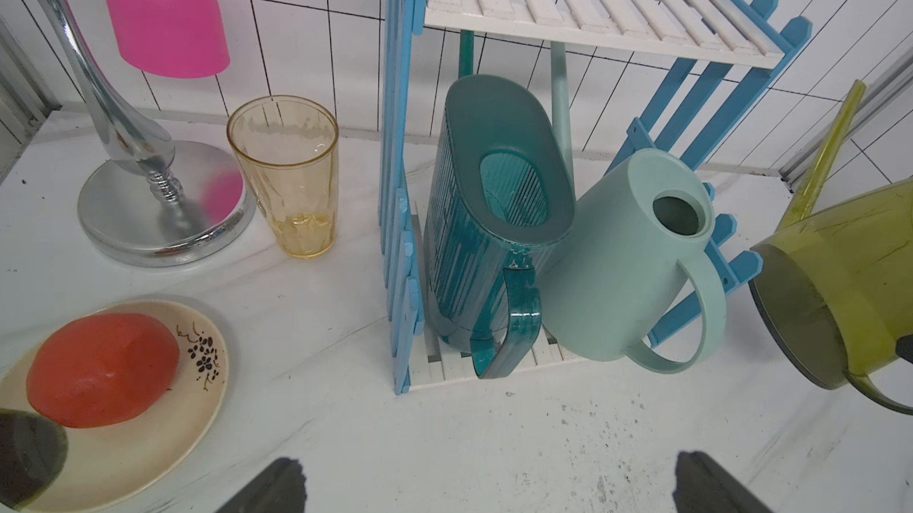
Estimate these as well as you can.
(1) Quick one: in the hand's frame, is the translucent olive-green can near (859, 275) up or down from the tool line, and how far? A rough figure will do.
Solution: Down by 7 centimetres.
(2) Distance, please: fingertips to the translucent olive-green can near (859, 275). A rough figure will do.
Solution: Approximately 40 centimetres.
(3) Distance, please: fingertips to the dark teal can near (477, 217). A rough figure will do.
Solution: Approximately 16 centimetres.
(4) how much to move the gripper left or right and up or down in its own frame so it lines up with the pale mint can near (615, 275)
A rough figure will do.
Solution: Right by 12 centimetres, down by 7 centimetres.
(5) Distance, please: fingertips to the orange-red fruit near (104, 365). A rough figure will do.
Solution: Approximately 30 centimetres.
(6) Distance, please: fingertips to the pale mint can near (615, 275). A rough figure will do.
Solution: Approximately 26 centimetres.
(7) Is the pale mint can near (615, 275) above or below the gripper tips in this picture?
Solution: Above.
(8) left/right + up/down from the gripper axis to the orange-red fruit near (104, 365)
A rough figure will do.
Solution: Left by 25 centimetres, down by 10 centimetres.
